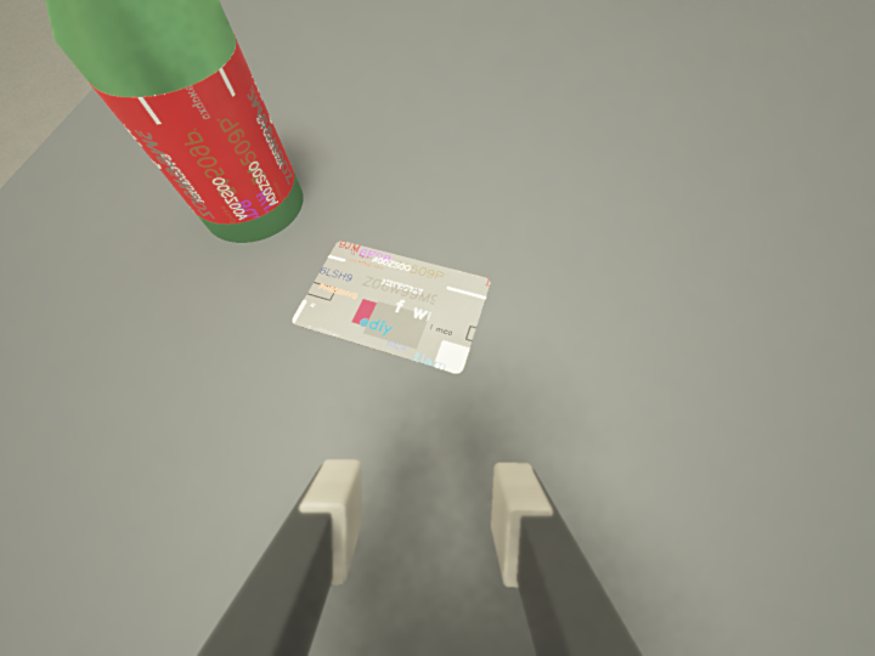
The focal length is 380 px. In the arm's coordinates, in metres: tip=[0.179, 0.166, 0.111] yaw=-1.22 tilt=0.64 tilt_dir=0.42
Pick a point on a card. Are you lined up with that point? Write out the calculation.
Card: at (395, 305)
Going straight down, the gripper lands at: (435, 506)
Gap right in the image: about -0.020 m
Gap up in the image: about 0.089 m
Image right, in the arm's axes = (cos(yaw), sin(yaw)) = (cos(-1.22), sin(-1.22)) = (0.344, -0.939)
Image up, in the arm's axes = (-sin(yaw), cos(yaw)) = (0.939, 0.344)
Move = gap right * image right + gap up * image up = -0.020 * (0.344, -0.939) + 0.089 * (0.939, 0.344) = (0.077, 0.049) m
Goal = tip + move = (0.179, 0.166) + (0.077, 0.049) = (0.256, 0.215) m
Distance to move = sqrt(0.077^2 + 0.049^2) = 0.091 m
Lined up (within 0.02 m)? 0.091 >= 0.02, so no
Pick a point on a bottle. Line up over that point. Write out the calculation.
Bottle: at (186, 106)
Going straight down, the gripper lands at: (435, 506)
Gap right in the image: about -0.094 m
Gap up in the image: about 0.132 m
Image right, in the arm's axes = (cos(yaw), sin(yaw)) = (cos(-1.22), sin(-1.22)) = (0.344, -0.939)
Image up, in the arm's axes = (-sin(yaw), cos(yaw)) = (0.939, 0.344)
Move = gap right * image right + gap up * image up = -0.094 * (0.344, -0.939) + 0.132 * (0.939, 0.344) = (0.092, 0.134) m
Goal = tip + move = (0.179, 0.166) + (0.092, 0.134) = (0.271, 0.300) m
Distance to move = sqrt(0.092^2 + 0.134^2) = 0.163 m
Lined up to begin with (within 0.02 m)? 0.163 >= 0.02, so no
